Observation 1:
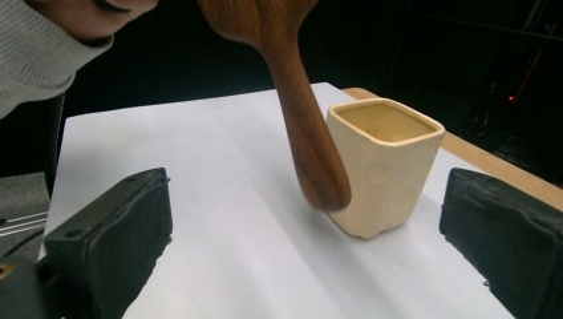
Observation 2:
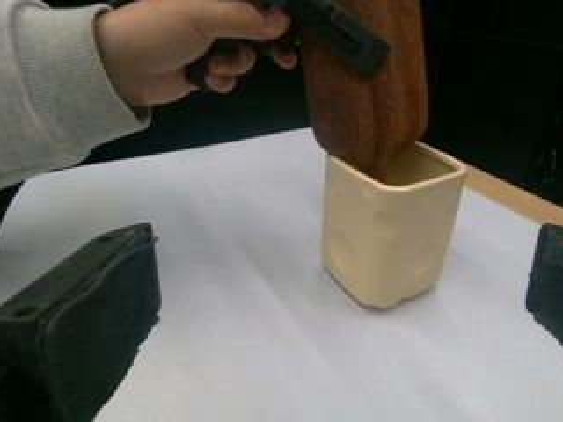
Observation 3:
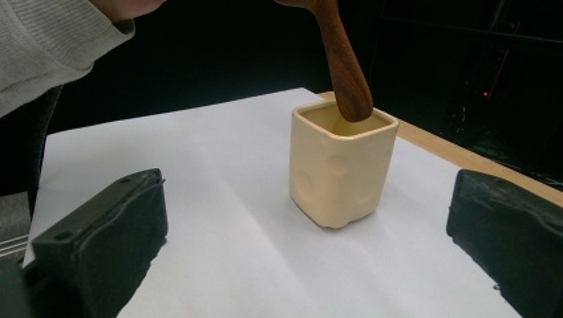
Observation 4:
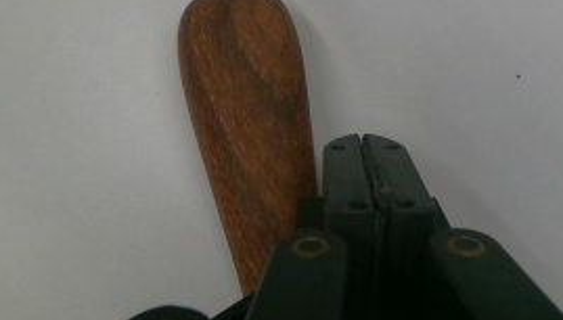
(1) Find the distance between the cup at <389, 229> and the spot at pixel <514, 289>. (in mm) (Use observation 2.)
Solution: 150 millimeters.
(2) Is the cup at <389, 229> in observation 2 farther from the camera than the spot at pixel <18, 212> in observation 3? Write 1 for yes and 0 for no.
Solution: 0
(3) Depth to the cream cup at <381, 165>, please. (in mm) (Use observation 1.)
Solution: 225 millimeters.
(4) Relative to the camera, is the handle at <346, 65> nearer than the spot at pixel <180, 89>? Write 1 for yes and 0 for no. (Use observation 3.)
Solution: 1
